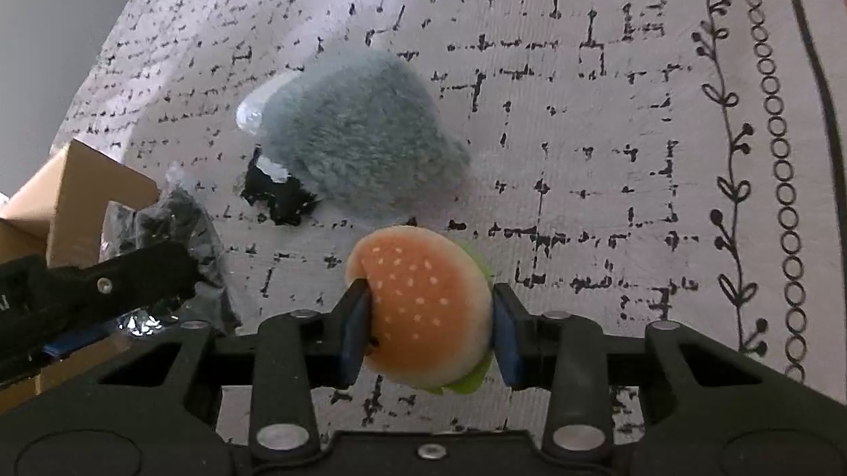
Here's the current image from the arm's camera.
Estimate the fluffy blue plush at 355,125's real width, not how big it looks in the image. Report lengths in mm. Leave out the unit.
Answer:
62
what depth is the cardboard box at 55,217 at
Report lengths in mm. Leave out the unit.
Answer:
229
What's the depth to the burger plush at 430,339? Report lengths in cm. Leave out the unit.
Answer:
11.3
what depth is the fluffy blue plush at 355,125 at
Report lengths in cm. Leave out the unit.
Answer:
18.9
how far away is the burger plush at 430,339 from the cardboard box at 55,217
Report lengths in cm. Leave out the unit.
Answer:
24.4
